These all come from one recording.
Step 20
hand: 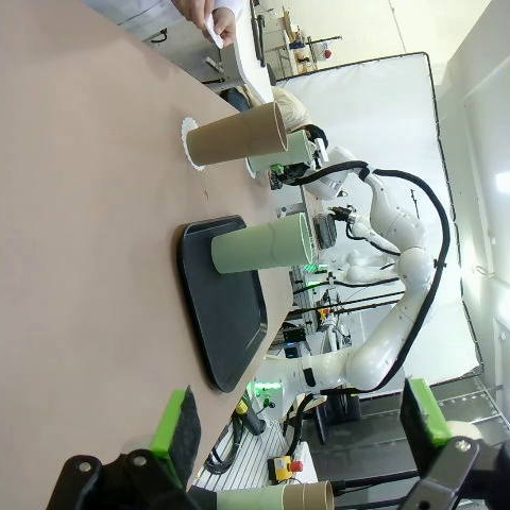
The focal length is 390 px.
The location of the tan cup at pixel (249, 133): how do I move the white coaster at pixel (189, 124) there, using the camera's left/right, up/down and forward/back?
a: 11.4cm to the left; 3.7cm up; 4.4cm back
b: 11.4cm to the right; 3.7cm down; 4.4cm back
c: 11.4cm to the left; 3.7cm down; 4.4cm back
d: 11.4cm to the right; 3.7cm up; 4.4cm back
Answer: b
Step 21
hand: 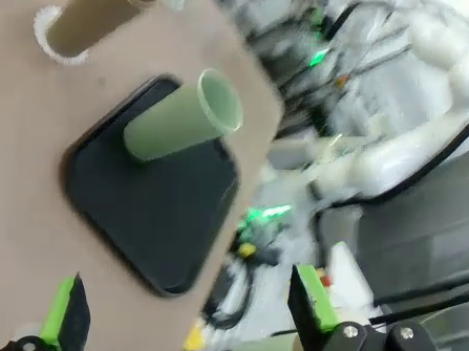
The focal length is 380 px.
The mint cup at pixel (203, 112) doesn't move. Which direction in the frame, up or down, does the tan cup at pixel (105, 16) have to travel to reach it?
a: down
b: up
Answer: a
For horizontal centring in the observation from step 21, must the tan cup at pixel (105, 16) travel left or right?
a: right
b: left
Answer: a
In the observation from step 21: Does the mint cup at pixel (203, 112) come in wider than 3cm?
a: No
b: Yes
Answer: b
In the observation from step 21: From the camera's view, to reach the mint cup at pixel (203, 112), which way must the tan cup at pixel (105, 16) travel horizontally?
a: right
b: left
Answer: a
